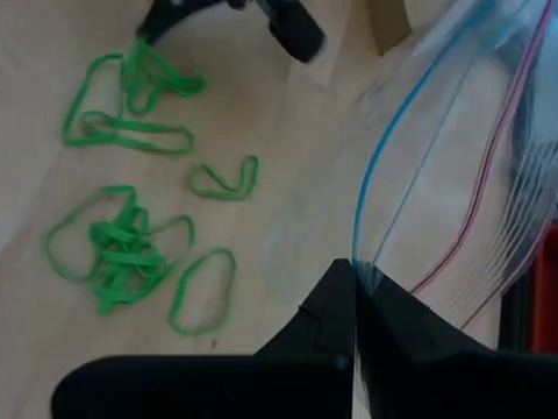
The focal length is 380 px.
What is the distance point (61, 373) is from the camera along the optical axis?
23.9cm

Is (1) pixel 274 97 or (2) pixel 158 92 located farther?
(1) pixel 274 97

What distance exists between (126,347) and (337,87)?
0.983ft

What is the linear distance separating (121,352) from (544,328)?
1207mm

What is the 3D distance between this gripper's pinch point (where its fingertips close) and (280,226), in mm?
219

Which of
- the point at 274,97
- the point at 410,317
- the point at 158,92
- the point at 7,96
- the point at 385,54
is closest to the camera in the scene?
the point at 410,317

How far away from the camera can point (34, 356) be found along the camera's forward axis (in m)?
0.236

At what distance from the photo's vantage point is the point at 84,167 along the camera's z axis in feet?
0.883

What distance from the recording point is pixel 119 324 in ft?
0.846

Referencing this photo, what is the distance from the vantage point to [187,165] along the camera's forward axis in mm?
301

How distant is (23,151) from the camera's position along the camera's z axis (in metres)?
0.256

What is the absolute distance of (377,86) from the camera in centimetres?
41.3

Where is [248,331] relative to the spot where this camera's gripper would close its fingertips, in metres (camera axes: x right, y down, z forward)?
(-0.044, 0.075, 0.187)

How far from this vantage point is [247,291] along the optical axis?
301mm

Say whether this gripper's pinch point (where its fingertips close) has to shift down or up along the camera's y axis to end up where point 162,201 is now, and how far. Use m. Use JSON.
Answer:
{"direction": "up", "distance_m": 0.025}

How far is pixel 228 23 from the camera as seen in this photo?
13.55 inches

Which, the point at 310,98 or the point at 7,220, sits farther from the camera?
the point at 310,98

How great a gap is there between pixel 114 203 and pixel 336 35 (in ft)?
0.932

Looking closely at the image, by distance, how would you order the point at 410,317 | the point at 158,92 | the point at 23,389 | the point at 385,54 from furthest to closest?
the point at 385,54, the point at 158,92, the point at 23,389, the point at 410,317

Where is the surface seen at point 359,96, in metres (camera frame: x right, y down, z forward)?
(0.087, -0.121, 0.398)

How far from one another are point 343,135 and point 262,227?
0.437 ft

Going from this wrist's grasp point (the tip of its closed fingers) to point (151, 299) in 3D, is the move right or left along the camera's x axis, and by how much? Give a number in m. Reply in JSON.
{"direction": "left", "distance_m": 0.108}

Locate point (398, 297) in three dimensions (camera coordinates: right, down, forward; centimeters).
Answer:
(2.4, 1.8, 7.5)

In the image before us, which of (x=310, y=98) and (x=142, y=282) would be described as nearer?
(x=142, y=282)

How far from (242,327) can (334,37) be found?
306mm

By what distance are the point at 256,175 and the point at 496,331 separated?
0.338 metres

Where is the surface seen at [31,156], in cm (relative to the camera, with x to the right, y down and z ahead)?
(-15.8, -3.4, 25.7)
